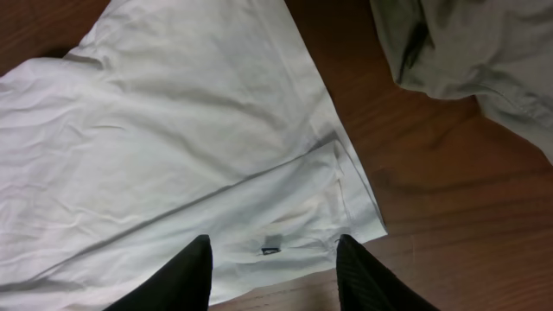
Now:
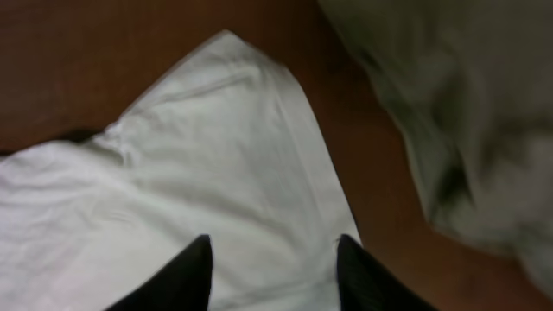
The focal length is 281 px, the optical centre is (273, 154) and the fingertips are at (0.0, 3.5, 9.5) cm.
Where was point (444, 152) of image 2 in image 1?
[409, 11]
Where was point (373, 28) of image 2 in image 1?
out of view
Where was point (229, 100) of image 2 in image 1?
out of view
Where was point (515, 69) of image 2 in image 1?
out of view
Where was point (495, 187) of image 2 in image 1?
[453, 30]
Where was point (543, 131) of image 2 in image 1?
out of view
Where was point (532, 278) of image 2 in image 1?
[487, 113]
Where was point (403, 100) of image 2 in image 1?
out of view
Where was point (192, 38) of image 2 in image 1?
out of view
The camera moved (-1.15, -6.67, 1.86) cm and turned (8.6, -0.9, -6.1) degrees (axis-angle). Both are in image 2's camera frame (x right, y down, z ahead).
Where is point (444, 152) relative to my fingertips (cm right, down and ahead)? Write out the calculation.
Match in image 1: (409, 11)
Lens distortion: small
Corrected for the turn = (409, 11) rotated by (-8.6, 0.9, 6.1) degrees = (418, 74)
Parallax in y = 74 - 152 = -78 px
Pixels from centre = 74 - 154 = -80 px
Depth = (focal length × move down - pixels from centre × move ahead) / parallax = (281 × (-6.67) - (-80) × 1.86) / (-78) = (-1874.27 - (-148.8)) / (-78) = -1725.47 / (-78) = 22.1 cm
Right of the camera = (x - centre x) × depth / focal length = (444 - 273) × 22.1 / 281 = 13.4 cm
Down from the camera = (y - centre y) × depth / focal length = (152 - 154) × 22.1 / 281 = -0.2 cm
From the fingertips = (right, down, depth) - fingertips = (13.4, -0.2, 22.1) - (0.0, 3.5, 9.5) = (13.4, -3.7, 12.6) cm
Would the fingertips close on that exact spot? no
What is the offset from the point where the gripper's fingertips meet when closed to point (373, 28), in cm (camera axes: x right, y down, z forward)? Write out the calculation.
Match in image 1: out of view, so can't triangulate
Depth ≈ 23.5 cm
Right of the camera = (x - centre x) × depth / focal length = (373 - 273) × 23.5 / 281 = 8.4 cm
Down from the camera = (y - centre y) × depth / focal length = (28 - 154) × 23.5 / 281 = -10.5 cm
From the fingertips = (right, down, depth) - fingertips = (8.4, -10.5, 23.5) - (0.0, 3.5, 9.5) = (8.4, -14.0, 14.0) cm
Would the fingertips close on that exact spot? no
